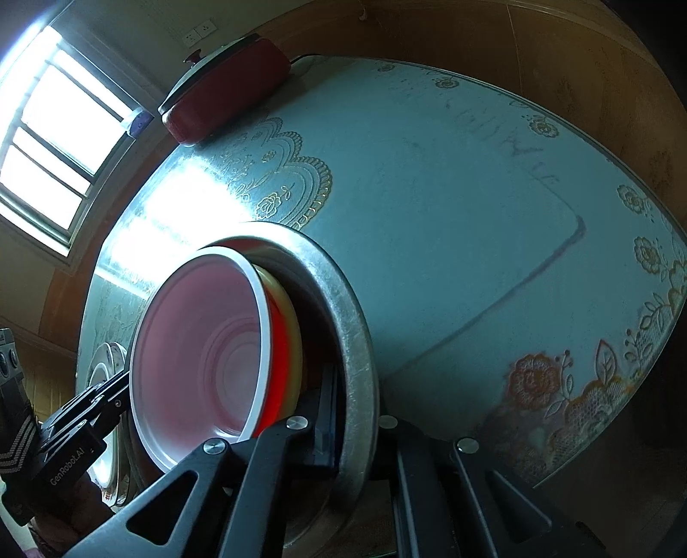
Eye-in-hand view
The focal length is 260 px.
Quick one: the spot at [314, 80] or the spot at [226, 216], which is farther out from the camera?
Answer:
spot at [314, 80]
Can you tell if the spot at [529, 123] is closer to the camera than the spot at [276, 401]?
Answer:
no
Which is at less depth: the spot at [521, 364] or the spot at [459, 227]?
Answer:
spot at [521, 364]
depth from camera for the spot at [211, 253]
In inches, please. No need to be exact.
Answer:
5
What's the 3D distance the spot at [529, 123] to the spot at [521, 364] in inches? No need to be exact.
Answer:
8
